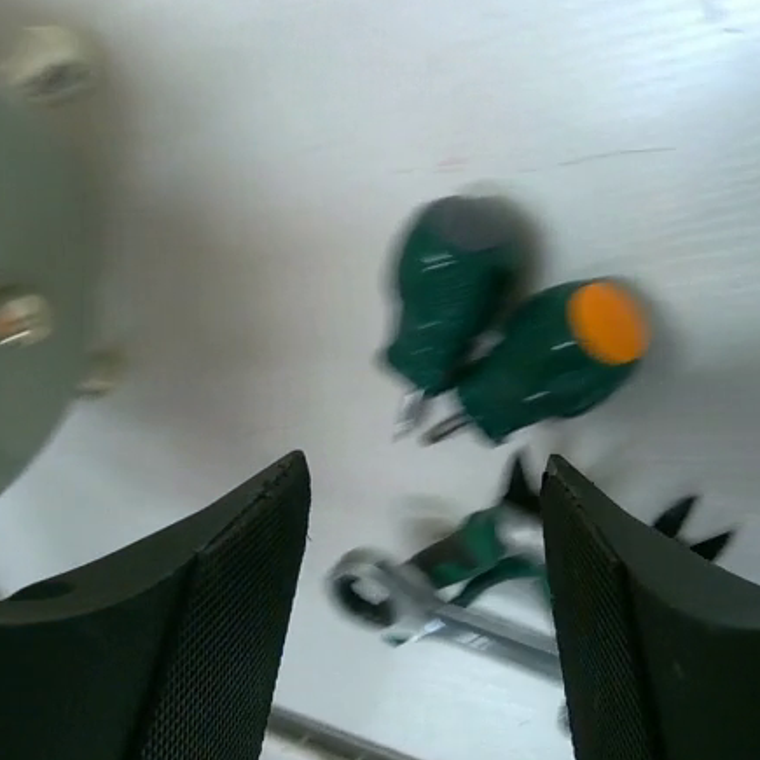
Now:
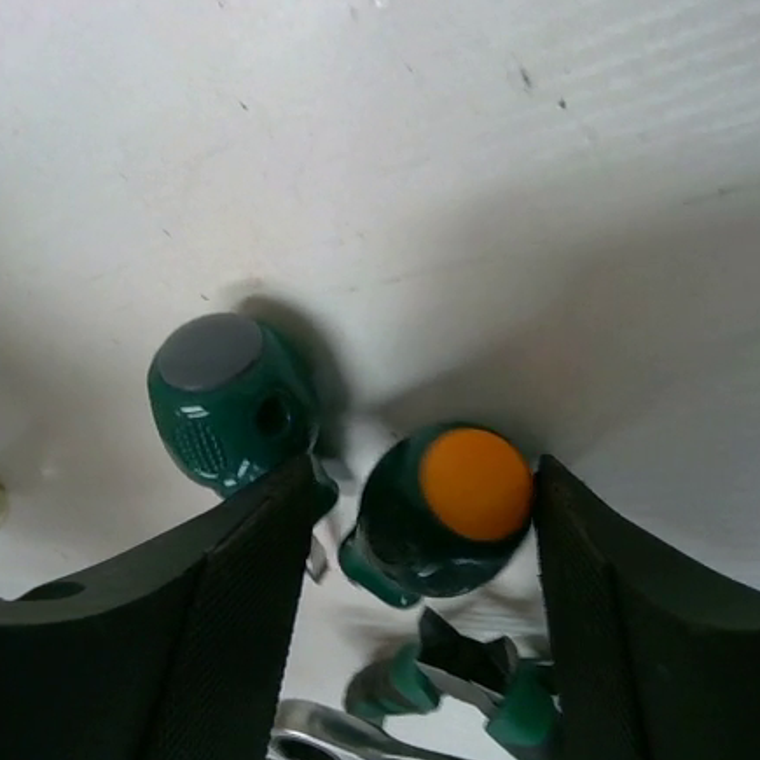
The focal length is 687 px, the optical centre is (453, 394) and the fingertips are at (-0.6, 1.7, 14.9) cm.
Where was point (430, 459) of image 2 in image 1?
[575, 300]
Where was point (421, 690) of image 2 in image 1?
[487, 544]
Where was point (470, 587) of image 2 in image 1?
[588, 405]
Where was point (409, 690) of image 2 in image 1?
[475, 544]
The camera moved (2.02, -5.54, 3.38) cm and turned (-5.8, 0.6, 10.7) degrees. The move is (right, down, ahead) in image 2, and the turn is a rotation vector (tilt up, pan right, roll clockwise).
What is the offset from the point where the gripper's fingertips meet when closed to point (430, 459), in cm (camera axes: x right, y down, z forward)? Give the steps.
Match in image 1: (575, 300)
Lens distortion: small
Without the rotation = (575, 300) rotated by (5.8, -0.6, -10.7) degrees = (544, 208)
Shift in y = 208 − 459 = -251 px
Pixels from centre = 208 − 394 = -186 px
Depth = (focal length × move down − pixels from centre × move ahead) ÷ shift = (687 × (-5.54) − (-186) × 3.38) ÷ (-251) = (-3805.98 − (-628.68)) ÷ (-251) = -3177.3 ÷ (-251) = 12.7 cm
Right of the camera = (x − centre x) × depth ÷ focal length = (430 − 453) × 12.7 ÷ 687 = -0.4 cm
Down from the camera = (y − centre y) × depth ÷ focal length = (459 − 394) × 12.7 ÷ 687 = 1.2 cm
From the fingertips = (right, down, depth) − fingertips = (-0.4, 1.2, 12.7) − (-0.6, 1.7, 14.9) = (0.2, -0.5, -2.2) cm
Between the fingers? no
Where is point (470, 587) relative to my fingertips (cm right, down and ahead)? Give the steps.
Match in image 1: (588, 405)
Lens distortion: small
Without the rotation = (588, 405) rotated by (5.8, -0.6, -10.7) degrees = (574, 311)
Shift in y = 311 − 587 = -276 px
Pixels from centre = 311 − 394 = -83 px
Depth = (focal length × move down − pixels from centre × move ahead) ÷ shift = (687 × (-5.54) − (-83) × 3.38) ÷ (-276) = (-3805.98 − (-280.54)) ÷ (-276) = -3525.44 ÷ (-276) = 12.8 cm
Right of the camera = (x − centre x) × depth ÷ focal length = (470 − 453) × 12.8 ÷ 687 = 0.3 cm
Down from the camera = (y − centre y) × depth ÷ focal length = (587 − 394) × 12.8 ÷ 687 = 3.6 cm
From the fingertips = (right, down, depth) − fingertips = (0.3, 3.6, 12.8) − (-0.6, 1.7, 14.9) = (0.9, 1.9, -2.1) cm
Between the fingers? maybe
